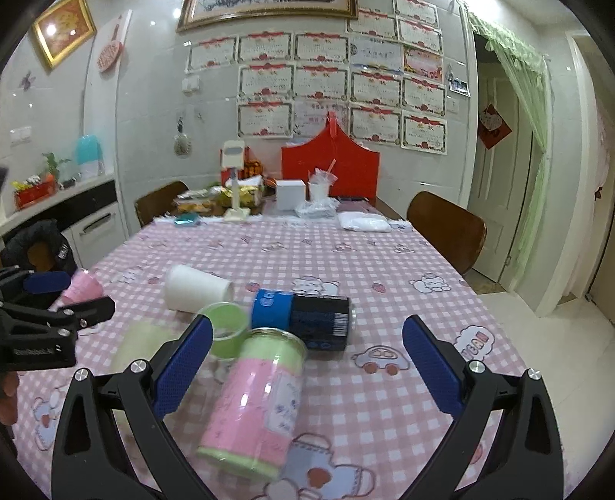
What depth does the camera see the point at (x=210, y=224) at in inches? About 25 in.
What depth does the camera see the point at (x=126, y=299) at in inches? About 12 in.
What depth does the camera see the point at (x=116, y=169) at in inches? About 42 in.
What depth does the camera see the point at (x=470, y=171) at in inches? About 44 in.
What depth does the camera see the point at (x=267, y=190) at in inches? About 39 in.
